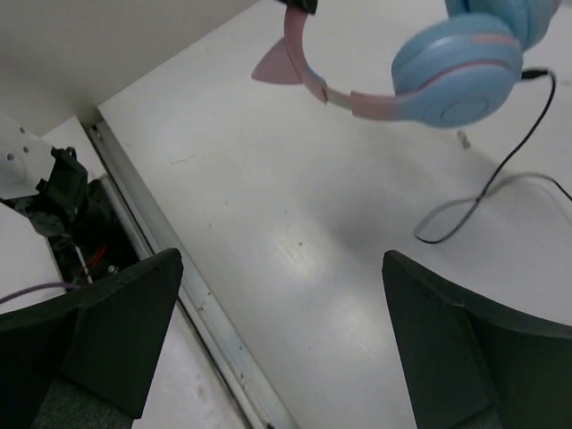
<question>What is the remaining forward travel for the fingers to reach the ear cup @ (x=527, y=17) (centimetres)?</question>
<answer>17.2</answer>
<question>Do we move right or left to line up with the cat ear?</question>
<answer>left</answer>
<question>Relative to the gripper, how far over to the left or right is the ear cup @ (x=527, y=17) (centimetres)?</question>
<answer>right 16.3</answer>
<question>Question for the scene: gripper goes 55 cm ahead in its facing direction — is the cat ear still beyond it? (yes/no)</question>
<answer>No</answer>
